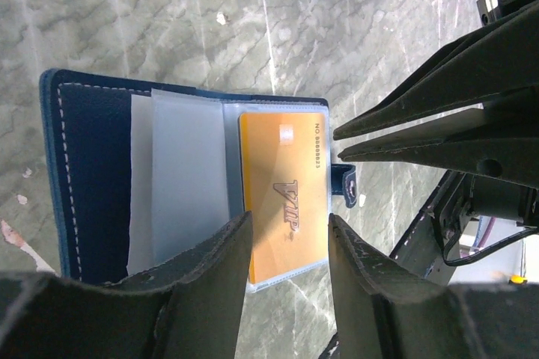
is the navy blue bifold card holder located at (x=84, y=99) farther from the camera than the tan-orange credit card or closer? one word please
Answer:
Closer
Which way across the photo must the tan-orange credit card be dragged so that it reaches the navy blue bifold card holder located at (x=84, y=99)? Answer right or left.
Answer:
Left
